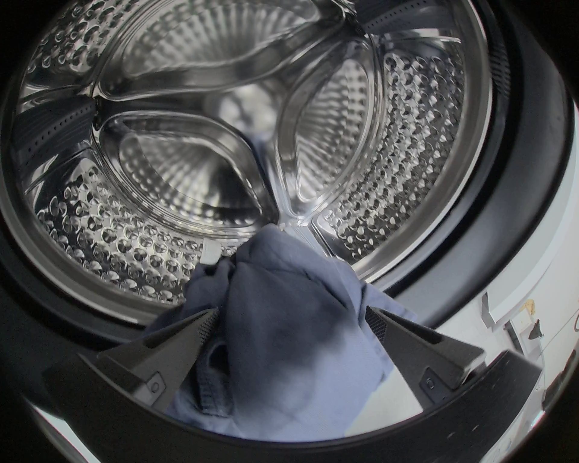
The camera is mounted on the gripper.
Q: Distance from camera: which is greater, pixel (x=149, y=181) or pixel (x=380, y=133)? Tell me briefly.
A: Pixel (x=380, y=133), it's more distant.
Q: Which one's nearer, pixel (x=148, y=182) or pixel (x=376, y=125)? Tell me briefly.
A: That would be pixel (x=148, y=182).
Q: camera to the drum near (x=181, y=169) distance pls
Give it in inches. Tell me briefly.
A: I'd estimate 8.1 in.
Q: So how far away from us is pixel (x=147, y=202) in this picture, in inches? Tell me briefly.
A: It's roughly 7.6 in from the lens.
Q: Compute the depth of pixel (x=404, y=162) in camera coordinates. Give it in inches. Tell me briefly.
A: I'd say 7.9 in.
Q: distance camera pixel (x=263, y=161)
Give it in inches. Tell me briefly.
A: Roughly 9.4 in from the viewpoint.
